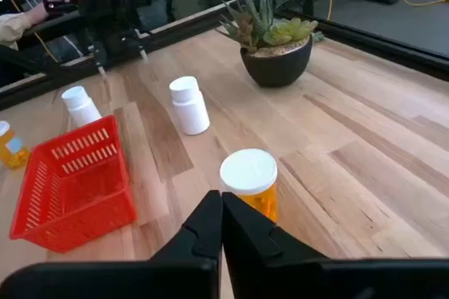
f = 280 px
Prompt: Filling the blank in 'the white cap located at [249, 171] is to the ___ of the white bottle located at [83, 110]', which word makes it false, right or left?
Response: Left

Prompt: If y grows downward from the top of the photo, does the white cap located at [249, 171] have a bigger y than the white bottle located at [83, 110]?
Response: Yes

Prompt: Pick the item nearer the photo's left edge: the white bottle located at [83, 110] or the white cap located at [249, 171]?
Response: The white bottle

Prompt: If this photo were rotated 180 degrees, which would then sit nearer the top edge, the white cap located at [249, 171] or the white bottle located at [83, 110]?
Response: The white cap

